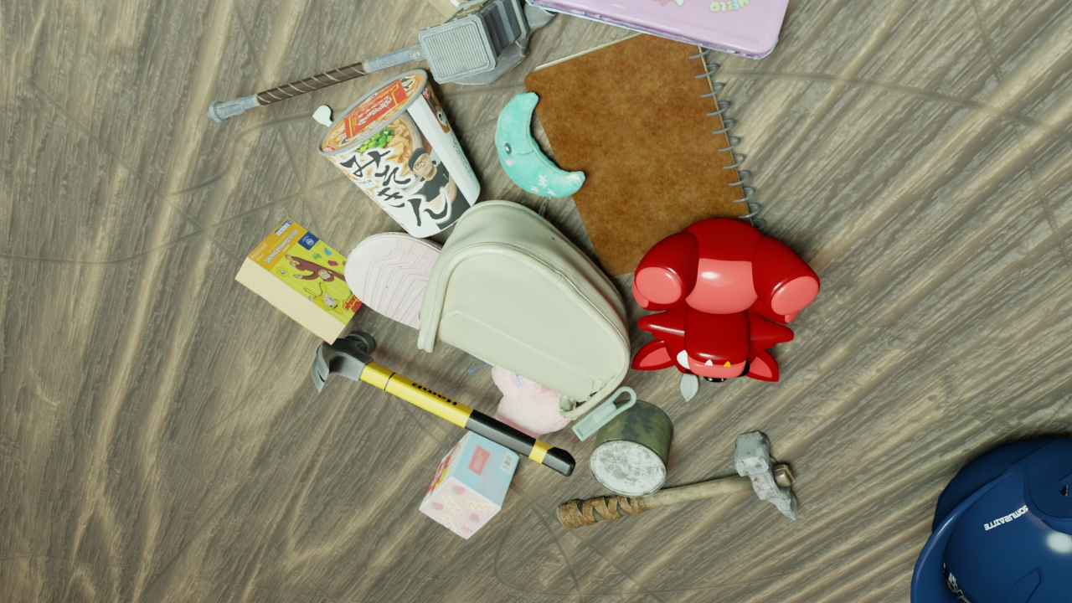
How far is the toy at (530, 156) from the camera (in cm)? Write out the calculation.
Opposite edges: (511, 98), (570, 196)
True size ≈ 10.8 cm
Apparent size = √((570 - 511)² + (196 - 98)²) = 114 px
Focal length ≈ 770 px
Depth = focal length · true size / apparent size = 770 · 10.8 / 114 = 72.9 cm
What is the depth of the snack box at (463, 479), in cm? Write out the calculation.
Opposite edges: (493, 441), (449, 530)
True size ≈ 12.9 cm
Apparent size = √((493 - 449)² + (530 - 441)²) = 99 px
Depth = focal length · true size / apparent size = 770 · 12.9 / 99 = 100.3 cm
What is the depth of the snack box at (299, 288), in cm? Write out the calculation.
Opposite edges: (256, 245), (355, 314)
True size ≈ 13.6 cm
Apparent size = √((355 - 256)² + (314 - 245)²) = 121 px
Depth = focal length · true size / apparent size = 770 · 13.6 / 121 = 86.5 cm
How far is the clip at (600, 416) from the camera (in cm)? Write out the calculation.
Opposite edges: (575, 434), (634, 390)
True size ≈ 7.7 cm
Apparent size = √((634 - 575)² + (434 - 390)²) = 74 px
Depth = focal length · true size / apparent size = 770 · 7.7 / 74 = 80.1 cm
